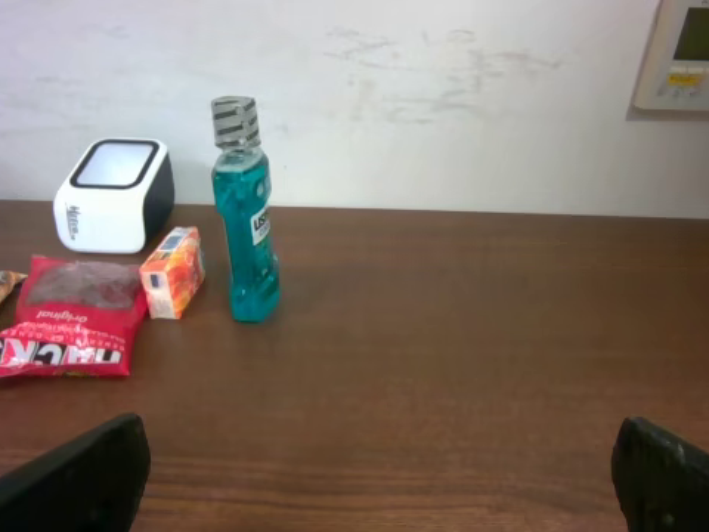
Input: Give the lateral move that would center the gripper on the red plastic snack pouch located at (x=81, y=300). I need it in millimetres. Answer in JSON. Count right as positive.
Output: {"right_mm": -230}
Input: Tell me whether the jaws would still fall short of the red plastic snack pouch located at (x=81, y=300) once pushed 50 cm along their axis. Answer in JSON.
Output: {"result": false}
